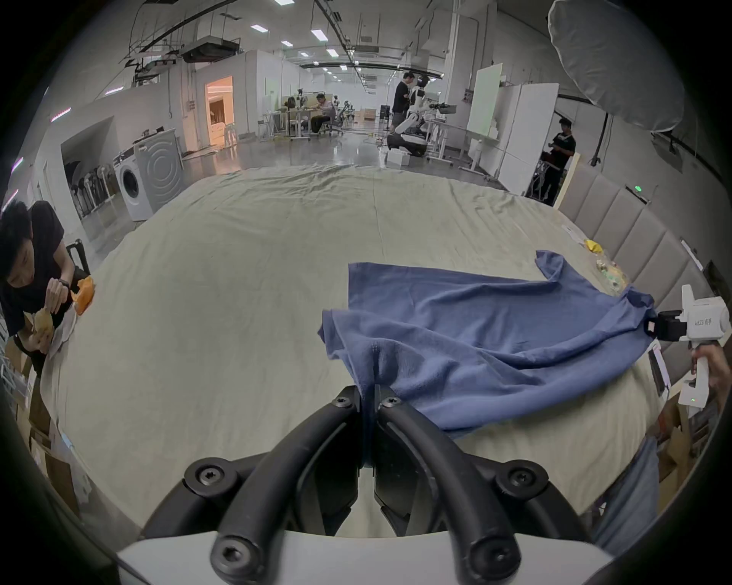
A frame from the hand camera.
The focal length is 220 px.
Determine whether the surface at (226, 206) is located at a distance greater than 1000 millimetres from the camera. no
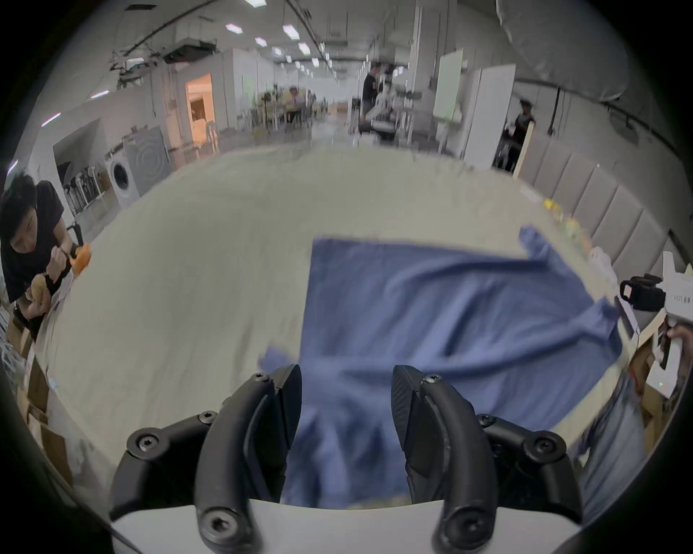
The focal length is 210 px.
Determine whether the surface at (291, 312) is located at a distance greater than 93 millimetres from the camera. yes
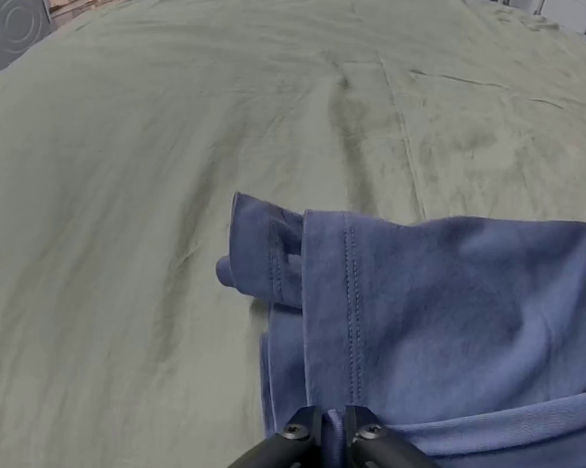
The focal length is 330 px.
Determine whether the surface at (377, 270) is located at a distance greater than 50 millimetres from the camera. yes
